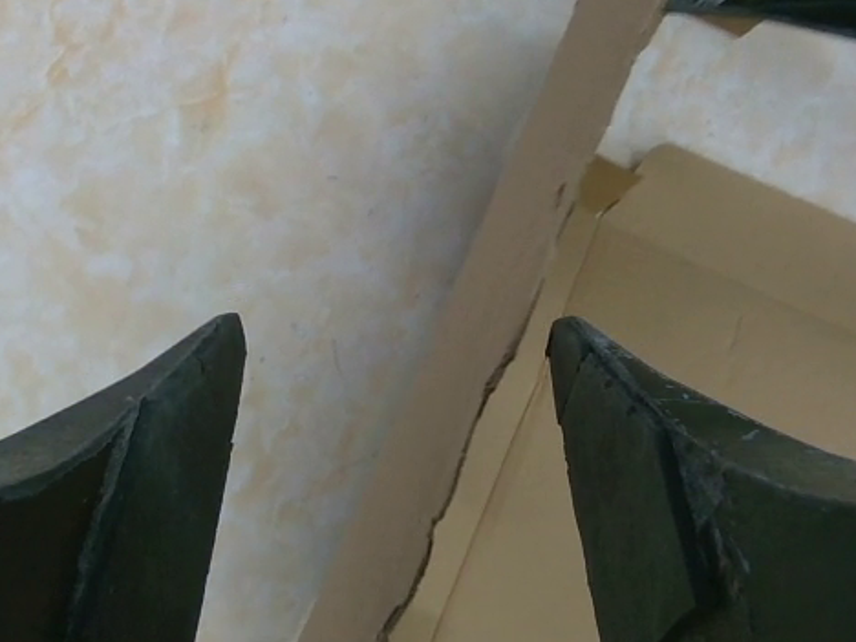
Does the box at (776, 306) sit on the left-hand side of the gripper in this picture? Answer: No.
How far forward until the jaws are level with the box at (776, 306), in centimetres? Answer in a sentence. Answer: In the gripper's forward direction, the gap from the tips to the box at (776, 306) measures 15.7 centimetres.
